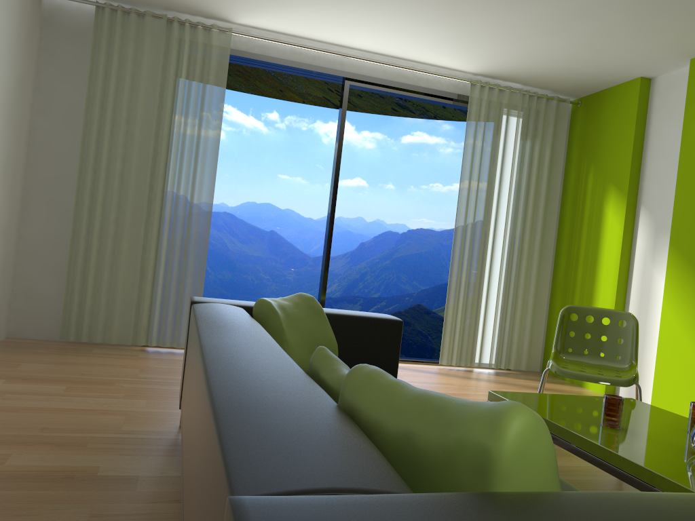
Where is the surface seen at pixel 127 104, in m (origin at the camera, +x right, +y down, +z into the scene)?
(-1.69, -1.19, 4.61)

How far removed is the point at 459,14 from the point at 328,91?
7.55 metres

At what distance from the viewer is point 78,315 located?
180 inches

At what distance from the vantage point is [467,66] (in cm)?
516

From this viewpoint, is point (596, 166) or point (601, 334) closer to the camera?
point (601, 334)

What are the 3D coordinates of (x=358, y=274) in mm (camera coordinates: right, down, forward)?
(202, 267, 11542)

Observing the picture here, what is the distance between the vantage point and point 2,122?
3875 mm

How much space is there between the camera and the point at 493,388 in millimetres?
4706

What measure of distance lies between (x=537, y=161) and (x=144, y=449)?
4.36 m

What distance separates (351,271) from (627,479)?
31.7 feet

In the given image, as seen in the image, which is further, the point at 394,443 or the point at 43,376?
the point at 43,376

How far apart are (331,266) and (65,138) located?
23.7 ft

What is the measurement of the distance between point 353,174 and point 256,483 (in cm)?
1099

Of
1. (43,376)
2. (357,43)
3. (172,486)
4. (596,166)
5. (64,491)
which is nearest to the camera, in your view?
(64,491)

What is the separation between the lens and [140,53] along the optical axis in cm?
462

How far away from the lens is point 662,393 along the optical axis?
4383mm

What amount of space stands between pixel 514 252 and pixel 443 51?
192 centimetres

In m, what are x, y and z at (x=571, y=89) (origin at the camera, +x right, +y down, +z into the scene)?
(2.03, -1.55, 5.46)

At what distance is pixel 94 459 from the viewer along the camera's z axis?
2335 mm

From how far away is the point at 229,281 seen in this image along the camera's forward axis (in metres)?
11.1

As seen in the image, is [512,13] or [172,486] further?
[512,13]

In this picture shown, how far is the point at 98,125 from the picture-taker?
4.56 m

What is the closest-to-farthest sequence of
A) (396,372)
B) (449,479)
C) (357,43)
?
(449,479) → (396,372) → (357,43)
